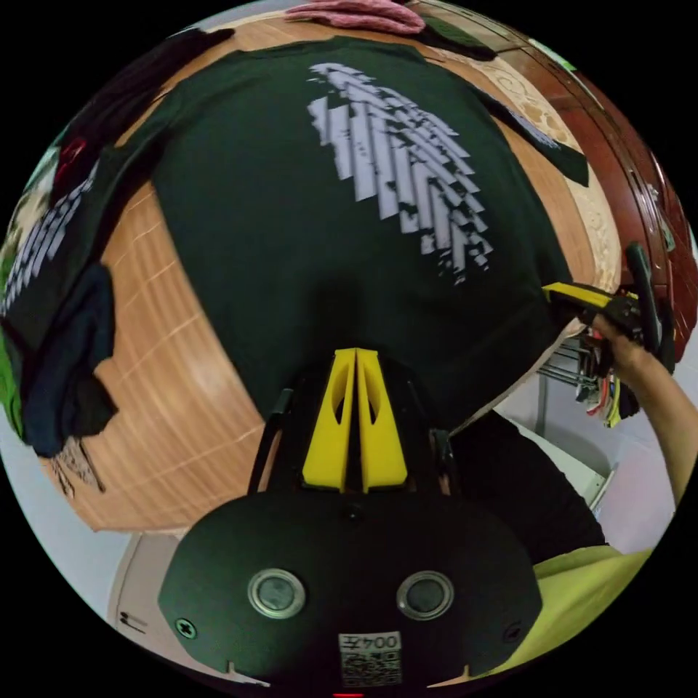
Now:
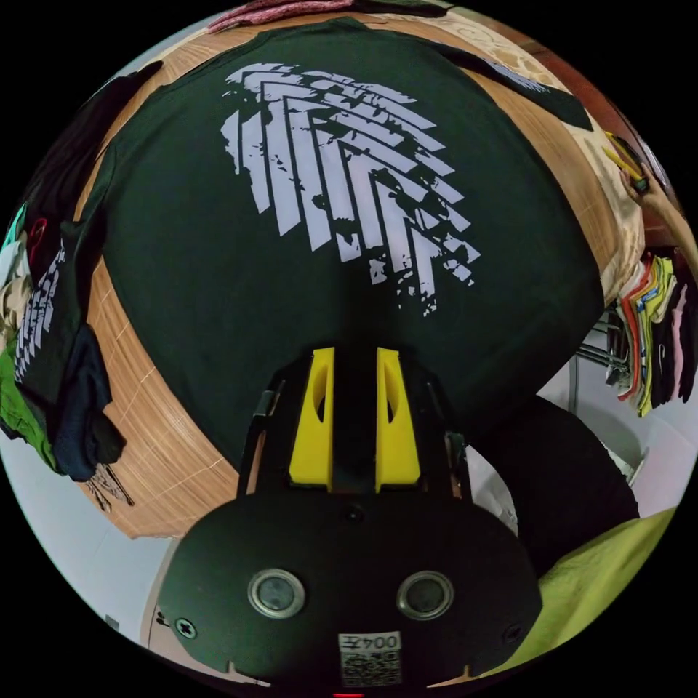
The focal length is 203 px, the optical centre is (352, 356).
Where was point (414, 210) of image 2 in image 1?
[453, 210]
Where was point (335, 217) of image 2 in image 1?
[401, 200]
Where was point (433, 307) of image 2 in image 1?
[462, 279]
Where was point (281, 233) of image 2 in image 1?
[358, 199]
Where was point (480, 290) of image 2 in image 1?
[492, 275]
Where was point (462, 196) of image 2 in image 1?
[483, 208]
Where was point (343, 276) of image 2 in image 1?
[403, 242]
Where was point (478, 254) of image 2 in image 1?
[491, 249]
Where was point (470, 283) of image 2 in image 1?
[486, 268]
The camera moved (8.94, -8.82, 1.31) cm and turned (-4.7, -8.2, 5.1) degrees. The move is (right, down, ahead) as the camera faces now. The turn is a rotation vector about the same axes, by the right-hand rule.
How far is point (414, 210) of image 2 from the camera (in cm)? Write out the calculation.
Same point in image 1: (453, 210)
Lens distortion: too large to triangulate
Depth ≈ 17.2 cm
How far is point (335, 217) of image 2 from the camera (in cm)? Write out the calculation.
Same point in image 1: (401, 200)
Lens distortion: too large to triangulate
Depth ≈ 17.3 cm
